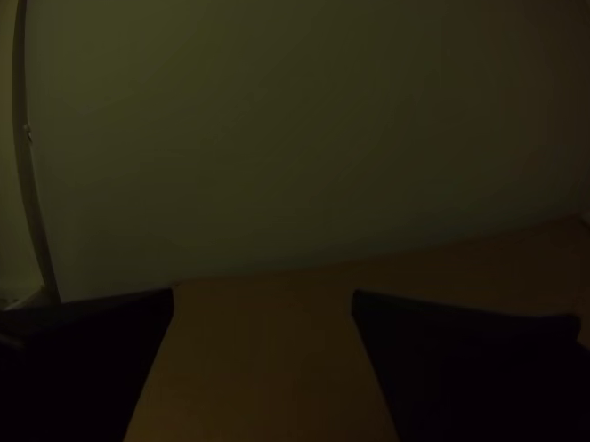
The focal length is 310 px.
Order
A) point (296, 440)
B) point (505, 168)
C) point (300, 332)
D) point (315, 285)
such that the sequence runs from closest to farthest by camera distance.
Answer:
point (296, 440)
point (300, 332)
point (315, 285)
point (505, 168)

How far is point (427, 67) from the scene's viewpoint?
1.709 ft

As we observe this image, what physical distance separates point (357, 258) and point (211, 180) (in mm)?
325

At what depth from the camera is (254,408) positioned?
9.14 inches

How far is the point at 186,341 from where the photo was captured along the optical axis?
34.6 cm

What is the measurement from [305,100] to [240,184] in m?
0.196

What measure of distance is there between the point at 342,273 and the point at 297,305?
0.124m

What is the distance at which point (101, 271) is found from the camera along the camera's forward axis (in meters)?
0.588

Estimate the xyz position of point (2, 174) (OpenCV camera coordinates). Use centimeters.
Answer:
(-71.6, -11.5, 49.3)

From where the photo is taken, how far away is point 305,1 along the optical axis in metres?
0.469

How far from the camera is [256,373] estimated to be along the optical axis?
0.925ft

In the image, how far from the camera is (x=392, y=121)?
0.548 m

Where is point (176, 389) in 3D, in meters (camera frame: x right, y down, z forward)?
(-0.114, 0.170, 0.259)

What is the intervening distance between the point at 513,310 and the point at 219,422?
0.347 metres

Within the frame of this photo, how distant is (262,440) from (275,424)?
19 mm

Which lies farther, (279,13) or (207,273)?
(207,273)

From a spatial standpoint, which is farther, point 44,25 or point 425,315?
point 44,25

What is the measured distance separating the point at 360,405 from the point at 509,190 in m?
0.628

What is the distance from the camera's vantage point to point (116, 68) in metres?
0.472

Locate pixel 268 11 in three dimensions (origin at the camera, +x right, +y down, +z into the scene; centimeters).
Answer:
(-3.9, -38.7, 47.0)

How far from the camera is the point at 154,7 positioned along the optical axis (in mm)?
444

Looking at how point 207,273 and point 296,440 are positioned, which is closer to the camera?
point 296,440

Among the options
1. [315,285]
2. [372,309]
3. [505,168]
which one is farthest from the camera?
[505,168]
